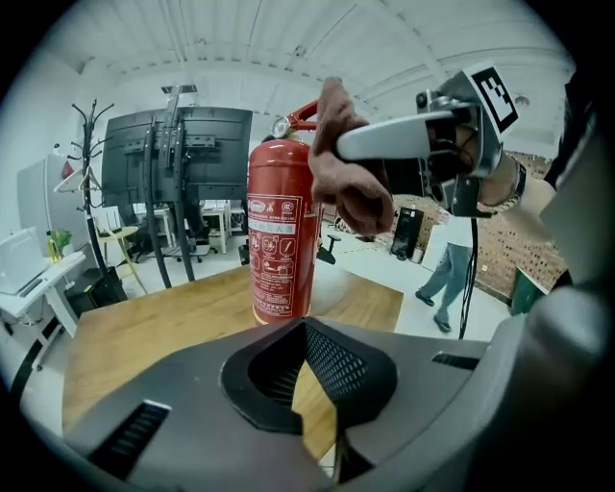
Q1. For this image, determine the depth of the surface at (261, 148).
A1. Around 18cm.

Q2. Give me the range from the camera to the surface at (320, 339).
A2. Around 8cm.

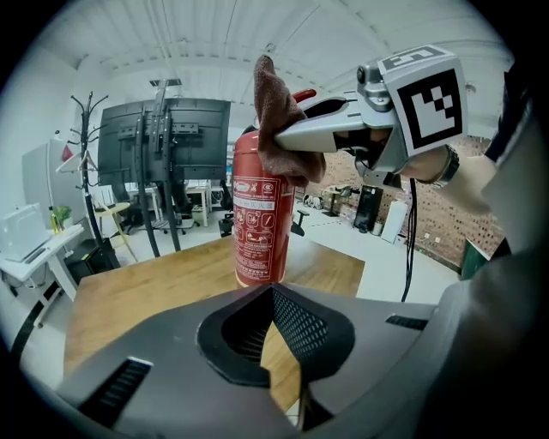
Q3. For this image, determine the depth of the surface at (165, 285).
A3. Around 30cm.

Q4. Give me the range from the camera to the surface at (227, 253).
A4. Around 51cm.

